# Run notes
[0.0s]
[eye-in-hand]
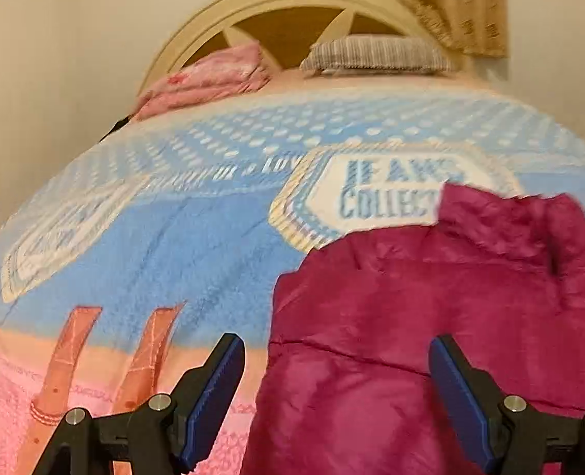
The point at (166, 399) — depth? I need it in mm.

72

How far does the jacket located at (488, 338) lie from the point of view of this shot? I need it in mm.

174

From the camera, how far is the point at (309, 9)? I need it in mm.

1273

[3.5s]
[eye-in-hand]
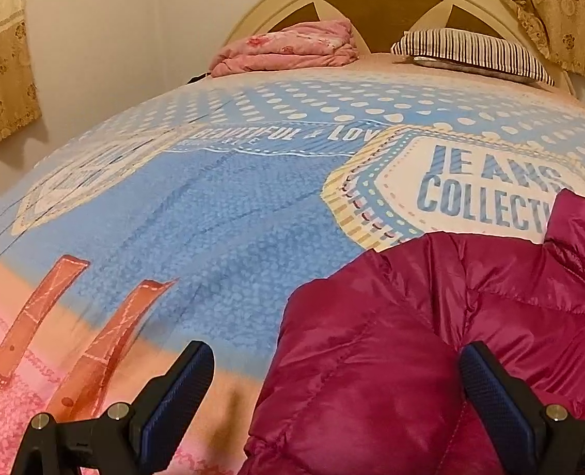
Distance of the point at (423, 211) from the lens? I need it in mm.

233

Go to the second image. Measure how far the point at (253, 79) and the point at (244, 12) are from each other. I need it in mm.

896

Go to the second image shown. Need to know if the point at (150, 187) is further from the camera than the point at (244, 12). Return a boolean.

false

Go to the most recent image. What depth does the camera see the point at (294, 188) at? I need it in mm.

279

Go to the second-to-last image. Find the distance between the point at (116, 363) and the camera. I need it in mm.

224

